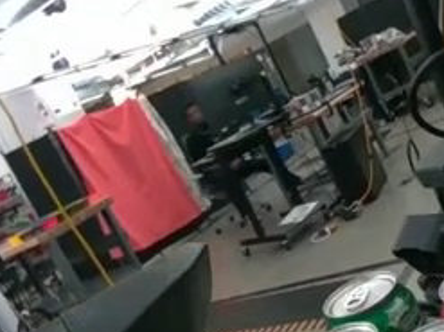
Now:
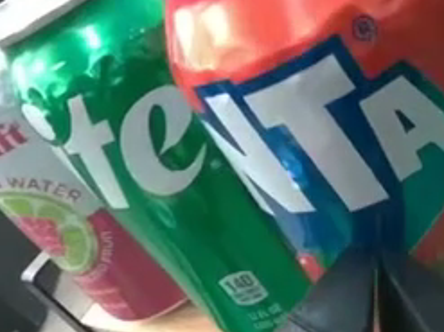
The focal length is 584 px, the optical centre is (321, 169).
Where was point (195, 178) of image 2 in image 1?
out of view
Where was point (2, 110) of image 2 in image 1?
out of view
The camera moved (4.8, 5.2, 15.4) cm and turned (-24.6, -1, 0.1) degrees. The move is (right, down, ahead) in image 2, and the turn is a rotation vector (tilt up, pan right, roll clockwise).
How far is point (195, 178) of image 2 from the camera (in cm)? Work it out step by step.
Same point in image 1: out of view, so can't triangulate
Depth ≈ 14.6 cm
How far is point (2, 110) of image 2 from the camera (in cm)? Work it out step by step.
Same point in image 1: out of view, so can't triangulate
Depth ≈ 17.2 cm
